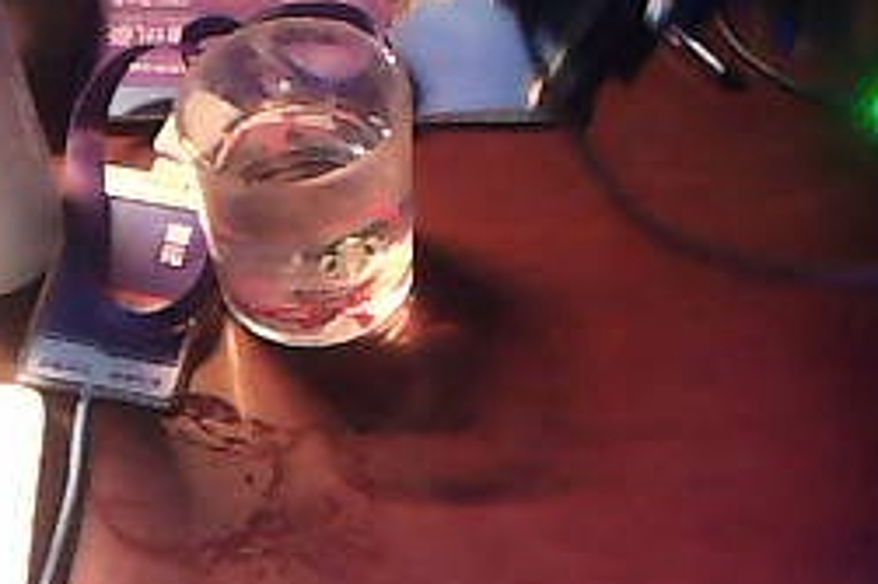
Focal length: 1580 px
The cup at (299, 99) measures 7.0 centimetres across.
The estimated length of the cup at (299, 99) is 11.5 centimetres.
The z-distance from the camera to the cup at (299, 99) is 52.8 centimetres.
